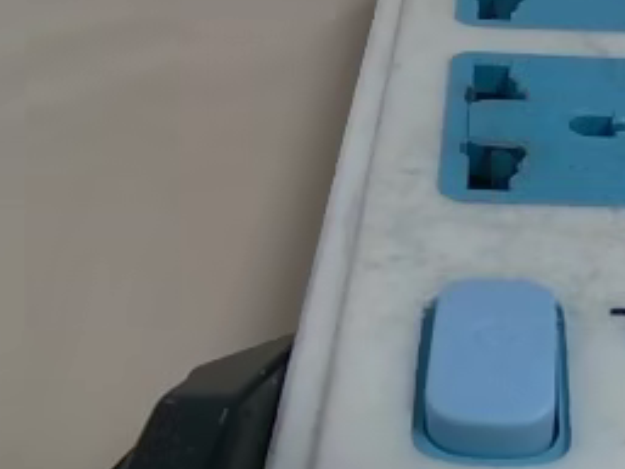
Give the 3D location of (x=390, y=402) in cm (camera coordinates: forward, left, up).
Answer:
(8.0, -0.7, -1.4)

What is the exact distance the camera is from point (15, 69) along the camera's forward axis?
0.642 feet

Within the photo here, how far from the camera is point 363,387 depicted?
0.081 metres

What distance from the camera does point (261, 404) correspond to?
83mm

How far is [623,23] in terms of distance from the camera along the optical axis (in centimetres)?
12.7

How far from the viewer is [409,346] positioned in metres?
0.084

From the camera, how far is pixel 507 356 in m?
0.077

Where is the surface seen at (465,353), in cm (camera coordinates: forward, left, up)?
(7.8, -1.3, -1.0)

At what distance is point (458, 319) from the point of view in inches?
3.17

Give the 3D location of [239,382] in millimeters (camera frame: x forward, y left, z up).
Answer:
(83, 6, -13)

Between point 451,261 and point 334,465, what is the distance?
2.5 cm

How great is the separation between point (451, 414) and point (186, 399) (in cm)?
2.2

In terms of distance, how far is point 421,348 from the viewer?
83 mm

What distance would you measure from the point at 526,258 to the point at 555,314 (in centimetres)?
1.1

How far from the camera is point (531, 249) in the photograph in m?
0.091
